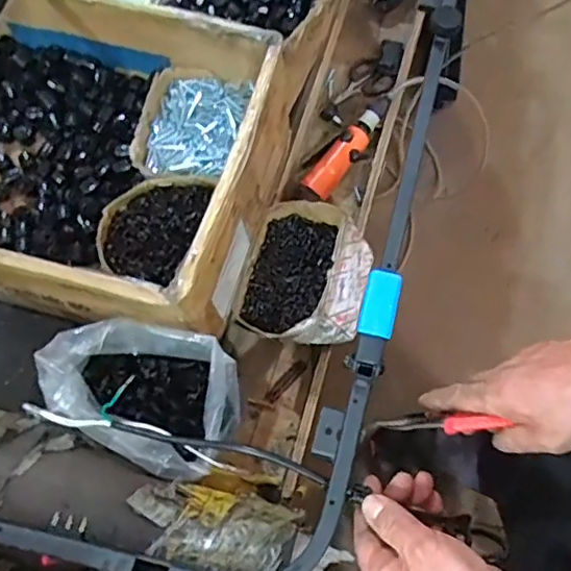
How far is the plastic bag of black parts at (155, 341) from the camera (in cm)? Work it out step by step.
Edge pixels: (43, 398), (241, 398)
True size ~ 19.7 cm
Size in pixels = 241 - 43 = 198 px
Focal length ~ 620 px
Depth = focal length * true size / size in pixels = 620 * 19.7 / 198 = 61.7 cm
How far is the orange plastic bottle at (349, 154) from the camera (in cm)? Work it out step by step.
Edge pixels: (386, 96), (307, 199)
True size ~ 18.2 cm
Size in pixels = sqrt((386 - 307)**2 + (199 - 96)**2) = 130 px
Depth = focal length * true size / size in pixels = 620 * 18.2 / 130 = 86.8 cm
